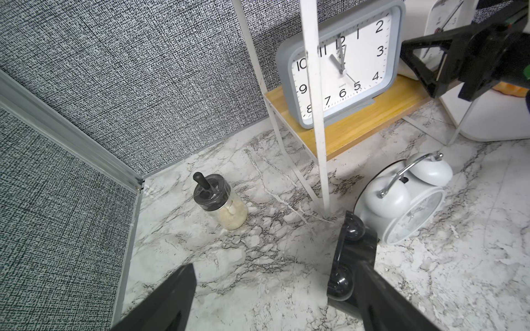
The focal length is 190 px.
(1) Looking down from my wrist, is the small white square clock at (359,46) off to my left? Return a boolean.
Solution: false
(2) In the gripper frame, how far must I translate up or down so I'm aligned with the small white square clock at (359,46), in centimeters?
Solution: up 10.9
(3) how far do I still have to push forward to be even with the small white square clock at (359,46)
Use centimeters. Just the number.
Solution: 18.7
